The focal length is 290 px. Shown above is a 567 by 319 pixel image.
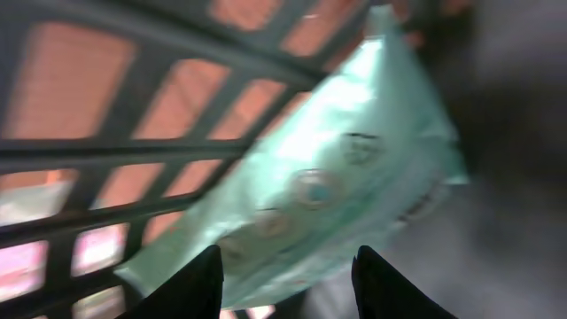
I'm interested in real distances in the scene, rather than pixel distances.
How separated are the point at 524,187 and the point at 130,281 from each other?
15.3 centimetres

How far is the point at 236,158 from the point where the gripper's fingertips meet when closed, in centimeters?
3.8

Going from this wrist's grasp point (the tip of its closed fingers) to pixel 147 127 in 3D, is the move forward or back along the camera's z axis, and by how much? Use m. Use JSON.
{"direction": "back", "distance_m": 0.029}

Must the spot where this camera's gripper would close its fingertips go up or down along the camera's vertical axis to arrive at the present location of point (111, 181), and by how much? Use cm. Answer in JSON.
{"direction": "up", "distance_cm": 2.8}

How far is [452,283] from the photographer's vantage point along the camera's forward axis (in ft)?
0.406

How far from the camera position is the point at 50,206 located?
2.81 inches

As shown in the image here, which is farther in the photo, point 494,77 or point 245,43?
point 494,77

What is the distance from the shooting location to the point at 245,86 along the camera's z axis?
0.072 m

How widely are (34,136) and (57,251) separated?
50 mm

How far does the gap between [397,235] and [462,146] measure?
48mm

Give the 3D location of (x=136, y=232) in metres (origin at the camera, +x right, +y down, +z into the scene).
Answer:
(-0.054, 0.026, 0.103)

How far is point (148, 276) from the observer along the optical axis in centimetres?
10.5

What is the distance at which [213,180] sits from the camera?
0.105 metres

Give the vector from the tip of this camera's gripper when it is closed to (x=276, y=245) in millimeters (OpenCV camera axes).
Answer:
(-2, -7, -4)

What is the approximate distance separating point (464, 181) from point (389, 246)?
45mm

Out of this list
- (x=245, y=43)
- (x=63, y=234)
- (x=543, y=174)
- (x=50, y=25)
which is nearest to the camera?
(x=50, y=25)

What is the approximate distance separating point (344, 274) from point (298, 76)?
109mm

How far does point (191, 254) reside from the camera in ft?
0.328

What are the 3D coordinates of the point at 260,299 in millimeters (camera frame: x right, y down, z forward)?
(-9, 52, 107)

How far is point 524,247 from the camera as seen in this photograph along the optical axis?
0.109 m

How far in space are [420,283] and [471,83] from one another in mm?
89

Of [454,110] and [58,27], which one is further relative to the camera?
[454,110]

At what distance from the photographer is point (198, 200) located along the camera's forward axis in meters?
0.110

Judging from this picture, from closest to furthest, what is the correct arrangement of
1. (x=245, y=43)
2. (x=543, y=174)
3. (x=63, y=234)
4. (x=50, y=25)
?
(x=50, y=25) < (x=245, y=43) < (x=63, y=234) < (x=543, y=174)

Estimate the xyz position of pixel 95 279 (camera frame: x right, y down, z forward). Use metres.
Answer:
(-0.067, 0.042, 0.100)

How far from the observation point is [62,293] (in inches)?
3.65
